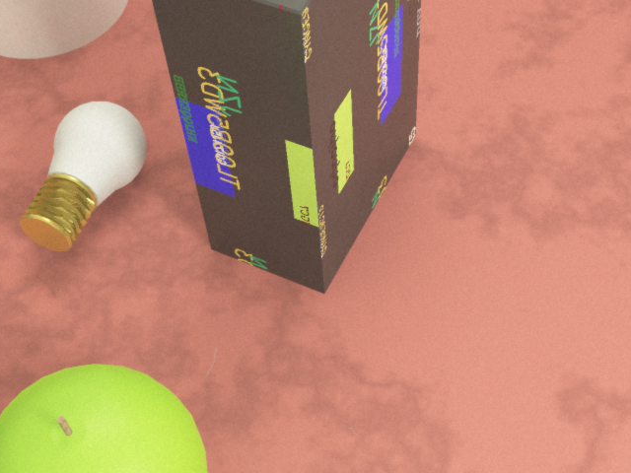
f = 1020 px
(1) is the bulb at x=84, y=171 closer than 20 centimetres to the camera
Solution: no
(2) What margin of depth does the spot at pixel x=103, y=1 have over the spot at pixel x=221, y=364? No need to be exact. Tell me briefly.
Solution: Roughly 11 centimetres farther from the camera.
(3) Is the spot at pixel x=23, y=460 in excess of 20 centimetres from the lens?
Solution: yes
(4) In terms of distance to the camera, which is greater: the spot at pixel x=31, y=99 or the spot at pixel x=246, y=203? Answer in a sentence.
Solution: The spot at pixel x=31, y=99 is the farther one.
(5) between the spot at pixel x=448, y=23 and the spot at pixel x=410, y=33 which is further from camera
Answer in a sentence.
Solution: The farther one is the spot at pixel x=448, y=23.
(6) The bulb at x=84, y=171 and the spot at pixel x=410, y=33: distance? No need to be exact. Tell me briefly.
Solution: ~16 centimetres
